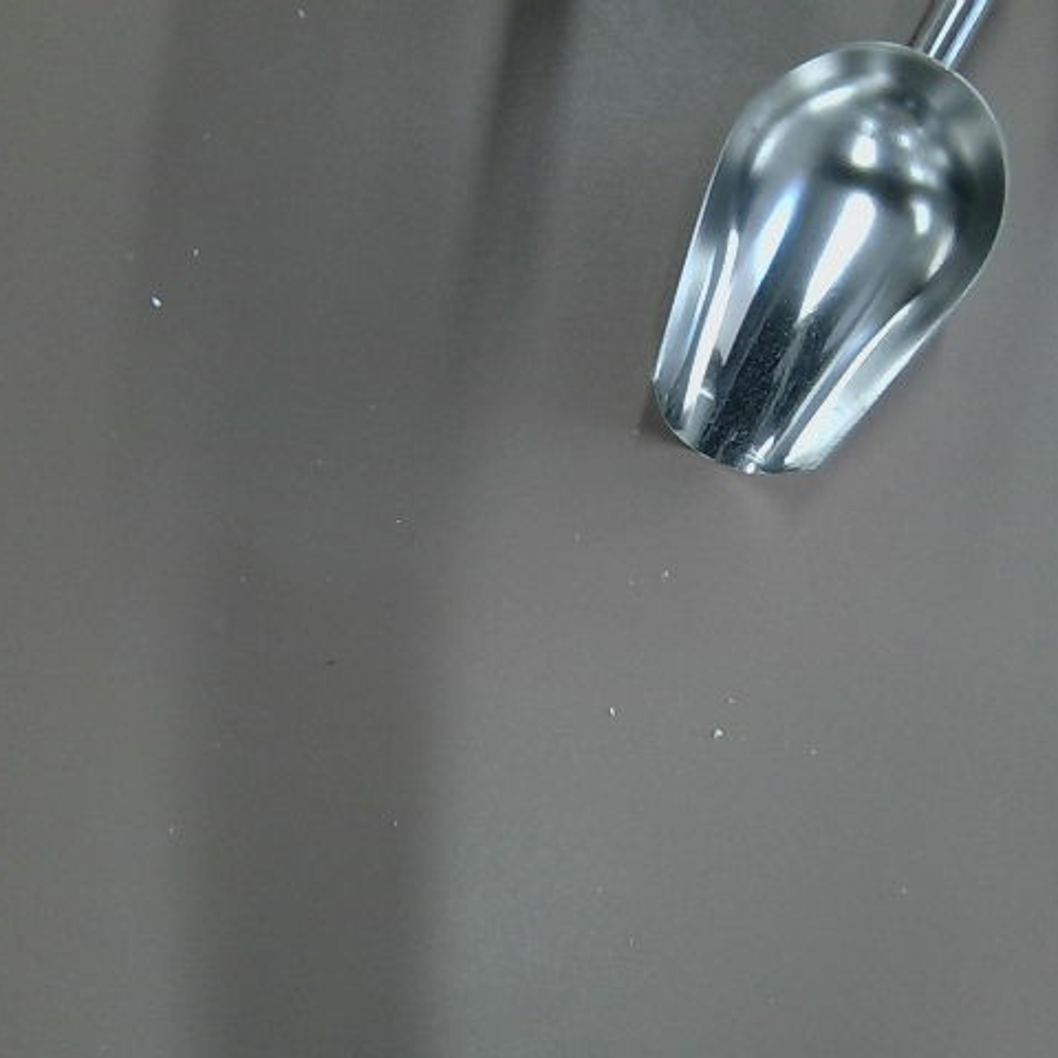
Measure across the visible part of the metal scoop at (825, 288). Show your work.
True span ≈ 14.8 cm
Opposite edges: (760, 473), (911, 45)
Apparent span = √((911 − 760)² + (473 − 45)²) = 454 px
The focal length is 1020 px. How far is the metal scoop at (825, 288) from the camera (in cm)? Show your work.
Distance = focal length × true span / apparent span = 1020 × 14.8 / 454 = 33.3 cm
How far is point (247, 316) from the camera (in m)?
0.375
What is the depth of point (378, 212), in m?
0.376
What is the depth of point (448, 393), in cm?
37.8
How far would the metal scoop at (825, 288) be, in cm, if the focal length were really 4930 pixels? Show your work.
Distance = focal length × true span / apparent span = 4930 × 14.8 / 454 = 160.7 cm
